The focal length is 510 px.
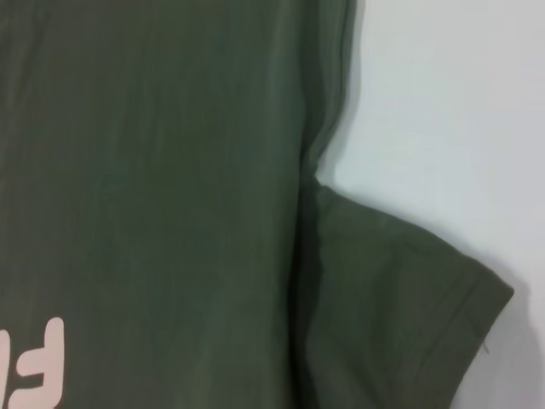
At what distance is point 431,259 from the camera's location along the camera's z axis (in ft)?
0.689

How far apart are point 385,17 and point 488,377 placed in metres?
0.178

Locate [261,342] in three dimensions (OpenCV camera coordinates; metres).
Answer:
(-0.007, 0.057, 0.217)

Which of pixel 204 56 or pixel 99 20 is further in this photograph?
pixel 99 20

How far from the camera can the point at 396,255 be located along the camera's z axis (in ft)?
0.711

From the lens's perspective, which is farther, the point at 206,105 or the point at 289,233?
the point at 206,105

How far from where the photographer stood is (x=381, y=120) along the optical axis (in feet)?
0.813

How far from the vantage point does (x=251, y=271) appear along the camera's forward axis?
230 millimetres

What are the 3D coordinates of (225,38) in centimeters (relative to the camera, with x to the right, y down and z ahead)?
(-3.0, -9.6, 30.0)

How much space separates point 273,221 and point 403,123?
7.7cm

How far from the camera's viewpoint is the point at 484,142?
8.93 inches

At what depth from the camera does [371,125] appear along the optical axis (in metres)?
0.249

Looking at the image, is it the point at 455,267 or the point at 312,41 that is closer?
the point at 455,267

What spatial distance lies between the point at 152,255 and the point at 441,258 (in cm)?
14.0

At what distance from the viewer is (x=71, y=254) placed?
0.286 meters

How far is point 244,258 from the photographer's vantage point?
0.235 meters

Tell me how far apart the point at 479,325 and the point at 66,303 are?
204mm

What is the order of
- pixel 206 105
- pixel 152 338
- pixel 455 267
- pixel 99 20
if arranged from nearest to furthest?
pixel 455 267 → pixel 152 338 → pixel 206 105 → pixel 99 20

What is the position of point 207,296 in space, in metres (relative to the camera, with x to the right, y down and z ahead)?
(-0.033, 0.042, 0.239)

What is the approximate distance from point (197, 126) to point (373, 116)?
9.7 cm

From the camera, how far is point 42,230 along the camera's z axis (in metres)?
0.300

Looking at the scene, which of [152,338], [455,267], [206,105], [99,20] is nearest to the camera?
[455,267]

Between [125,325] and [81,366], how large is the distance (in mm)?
32
